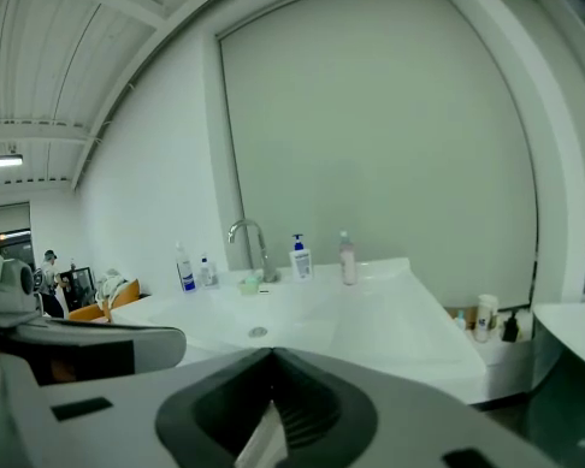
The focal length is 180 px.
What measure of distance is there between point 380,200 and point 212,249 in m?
0.816

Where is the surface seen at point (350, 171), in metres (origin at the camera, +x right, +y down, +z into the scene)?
(0.257, -0.277, 0.778)

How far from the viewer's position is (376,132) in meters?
0.726

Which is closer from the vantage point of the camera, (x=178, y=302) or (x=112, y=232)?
(x=178, y=302)

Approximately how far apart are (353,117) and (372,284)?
716 mm

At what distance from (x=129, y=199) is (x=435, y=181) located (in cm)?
198.0

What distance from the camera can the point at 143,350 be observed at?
0.069m

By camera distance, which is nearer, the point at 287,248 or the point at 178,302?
the point at 178,302

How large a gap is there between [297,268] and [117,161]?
6.432 ft

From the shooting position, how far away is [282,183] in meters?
0.887

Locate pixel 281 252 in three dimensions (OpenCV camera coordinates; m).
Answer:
(-0.058, 0.092, 0.919)

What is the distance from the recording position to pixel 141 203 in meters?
1.080

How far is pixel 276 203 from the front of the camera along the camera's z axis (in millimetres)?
906

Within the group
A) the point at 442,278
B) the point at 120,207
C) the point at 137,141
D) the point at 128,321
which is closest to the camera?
the point at 128,321

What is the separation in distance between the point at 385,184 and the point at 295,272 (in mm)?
535

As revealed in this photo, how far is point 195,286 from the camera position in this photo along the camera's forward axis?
2.401ft

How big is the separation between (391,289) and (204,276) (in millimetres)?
762

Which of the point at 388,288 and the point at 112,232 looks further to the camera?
the point at 112,232

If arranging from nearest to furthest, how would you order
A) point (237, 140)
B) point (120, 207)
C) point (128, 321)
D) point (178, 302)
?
1. point (128, 321)
2. point (178, 302)
3. point (237, 140)
4. point (120, 207)

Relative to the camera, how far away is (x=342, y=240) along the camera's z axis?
1.884 ft

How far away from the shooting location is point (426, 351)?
0.602ft

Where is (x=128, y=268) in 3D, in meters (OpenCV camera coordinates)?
(-1.504, 0.283, 1.270)

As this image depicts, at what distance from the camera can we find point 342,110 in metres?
0.761
